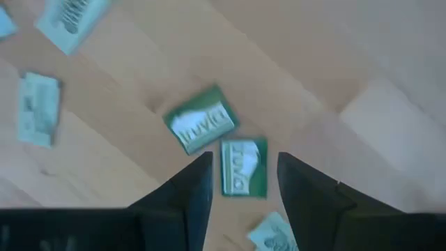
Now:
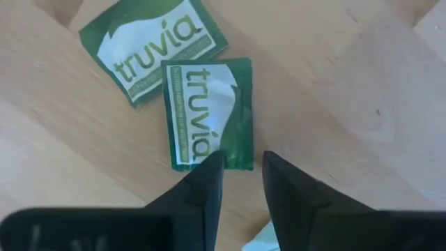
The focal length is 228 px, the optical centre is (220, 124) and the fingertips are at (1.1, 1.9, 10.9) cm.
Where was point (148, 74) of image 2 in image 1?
[197, 138]
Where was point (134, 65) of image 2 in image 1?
[190, 133]
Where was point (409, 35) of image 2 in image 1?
[336, 120]
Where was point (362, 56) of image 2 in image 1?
[312, 130]
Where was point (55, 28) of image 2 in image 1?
[149, 113]
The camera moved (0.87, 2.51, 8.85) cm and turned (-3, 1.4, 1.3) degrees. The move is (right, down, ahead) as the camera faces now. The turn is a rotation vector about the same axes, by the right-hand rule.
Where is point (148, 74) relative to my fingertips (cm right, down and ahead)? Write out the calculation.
Same point in image 1: (197, 138)
Lens distortion: small
With the camera's turn undone = (197, 138) rotated by (3, -1.4, -1.3) degrees = (192, 127)
Disparity in y = 127 - 74 = 53 px
Pixels from centre = 127 - 124 = 3 px
Depth = (focal length * move down - pixels from centre * move ahead) / disparity = (228 * 2.51 - 3 * 8.85) / 53 = (572.28 - 26.55) / 53 = 545.73 / 53 = 10.3 cm
Right of the camera = (x - centre x) * depth / focal length = (148 - 220) * 10.3 / 228 = -3.3 cm
Down from the camera = (y - centre y) * depth / focal length = (74 - 124) * 10.3 / 228 = -2.3 cm
From the fingertips = (right, down, depth) - fingertips = (-3.3, -2.3, 10.3) - (1.1, 1.9, 10.9) = (-4.4, -4.2, -0.6) cm
Is that point where the fingertips would close? no
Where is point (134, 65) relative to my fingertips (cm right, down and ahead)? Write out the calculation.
Same point in image 1: (190, 133)
Lens distortion: small
With the camera's turn undone = (190, 133) rotated by (3, -1.4, -1.3) degrees = (184, 122)
Disparity in y = 122 - 65 = 57 px
Pixels from centre = 122 - 124 = -2 px
Depth = (focal length * move down - pixels from centre * move ahead) / disparity = (228 * 2.51 - (-2) * 8.85) / 57 = (572.28 - (-17.7)) / 57 = 589.98 / 57 = 10.4 cm
Right of the camera = (x - centre x) * depth / focal length = (134 - 220) * 10.4 / 228 = -3.9 cm
Down from the camera = (y - centre y) * depth / focal length = (65 - 124) * 10.4 / 228 = -2.7 cm
From the fingertips = (right, down, depth) - fingertips = (-3.9, -2.7, 10.4) - (1.1, 1.9, 10.9) = (-5.0, -4.6, -0.5) cm
Is that point where the fingertips would close? no
